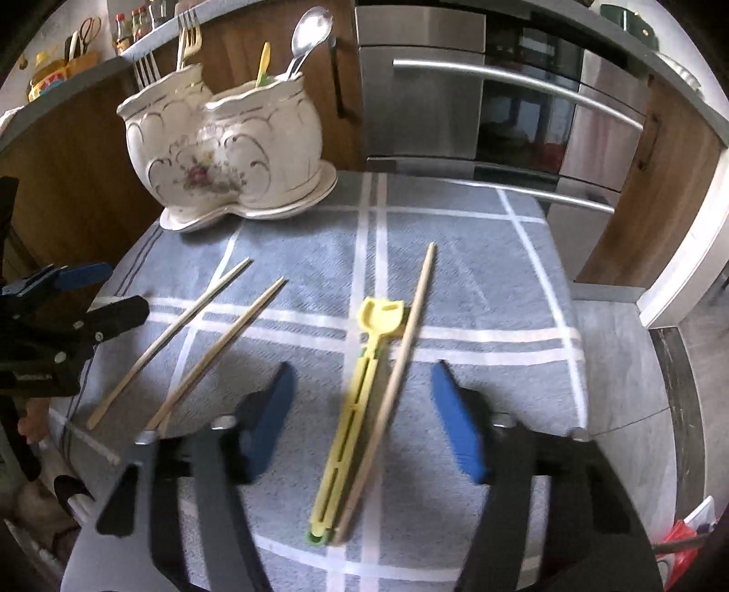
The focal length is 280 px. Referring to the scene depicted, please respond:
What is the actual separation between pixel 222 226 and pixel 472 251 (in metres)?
0.223

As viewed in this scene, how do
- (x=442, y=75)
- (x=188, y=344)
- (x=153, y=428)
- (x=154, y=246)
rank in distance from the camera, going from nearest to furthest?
1. (x=153, y=428)
2. (x=188, y=344)
3. (x=154, y=246)
4. (x=442, y=75)

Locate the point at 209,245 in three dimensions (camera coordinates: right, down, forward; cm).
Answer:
(-13.7, -4.9, 22.5)

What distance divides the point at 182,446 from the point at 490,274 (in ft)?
0.636

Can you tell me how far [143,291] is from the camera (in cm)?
19.9

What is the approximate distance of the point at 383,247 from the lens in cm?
20.2

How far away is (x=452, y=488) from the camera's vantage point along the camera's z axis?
103 millimetres

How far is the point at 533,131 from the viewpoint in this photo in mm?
372

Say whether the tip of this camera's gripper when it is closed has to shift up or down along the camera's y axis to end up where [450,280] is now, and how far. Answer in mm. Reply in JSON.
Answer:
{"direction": "up", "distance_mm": 49}

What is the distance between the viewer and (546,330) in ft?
0.482

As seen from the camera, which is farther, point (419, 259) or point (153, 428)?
point (419, 259)

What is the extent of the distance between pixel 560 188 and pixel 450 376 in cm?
57.6

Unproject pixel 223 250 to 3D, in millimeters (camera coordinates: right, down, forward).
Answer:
(-118, -42, 218)

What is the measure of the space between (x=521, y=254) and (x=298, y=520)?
0.223 meters

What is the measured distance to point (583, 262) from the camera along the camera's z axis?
58.4 cm

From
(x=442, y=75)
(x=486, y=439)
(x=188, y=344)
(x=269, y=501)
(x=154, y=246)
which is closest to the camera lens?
(x=486, y=439)

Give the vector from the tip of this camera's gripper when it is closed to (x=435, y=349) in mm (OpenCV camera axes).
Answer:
(40, -8, 20)

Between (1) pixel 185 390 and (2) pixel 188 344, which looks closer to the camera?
(1) pixel 185 390

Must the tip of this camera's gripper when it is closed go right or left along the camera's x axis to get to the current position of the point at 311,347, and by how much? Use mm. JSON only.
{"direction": "left", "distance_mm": 29}

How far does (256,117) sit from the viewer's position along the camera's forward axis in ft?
0.486

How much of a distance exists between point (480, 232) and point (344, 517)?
21.1 centimetres

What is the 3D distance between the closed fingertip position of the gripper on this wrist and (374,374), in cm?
1.5

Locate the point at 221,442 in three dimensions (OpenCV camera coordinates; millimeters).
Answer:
(-40, 41, 65)

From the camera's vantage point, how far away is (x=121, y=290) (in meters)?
0.204

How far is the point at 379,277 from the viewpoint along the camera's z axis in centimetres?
18.5

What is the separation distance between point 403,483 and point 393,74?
50.0 cm

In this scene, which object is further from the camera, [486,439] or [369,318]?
[369,318]
